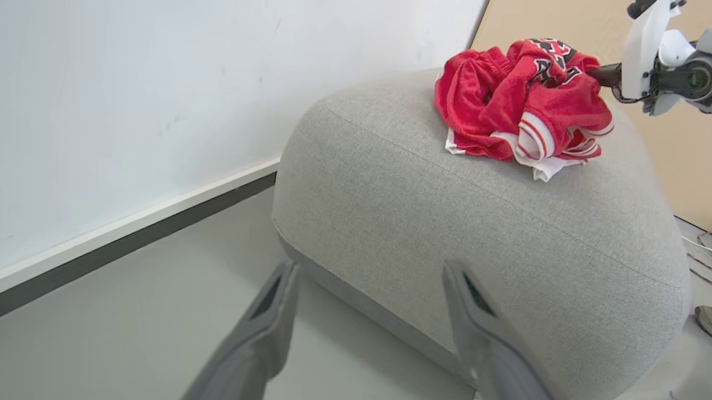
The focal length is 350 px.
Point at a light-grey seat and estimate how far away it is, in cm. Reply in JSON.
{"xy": [477, 211], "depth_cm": 40.6}
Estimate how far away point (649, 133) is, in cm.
135.2
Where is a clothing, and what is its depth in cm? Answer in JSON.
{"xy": [522, 104], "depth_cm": 40.3}
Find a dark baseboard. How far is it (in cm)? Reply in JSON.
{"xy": [84, 262], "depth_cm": 52.8}
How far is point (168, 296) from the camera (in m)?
0.56
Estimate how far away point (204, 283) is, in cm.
59.7
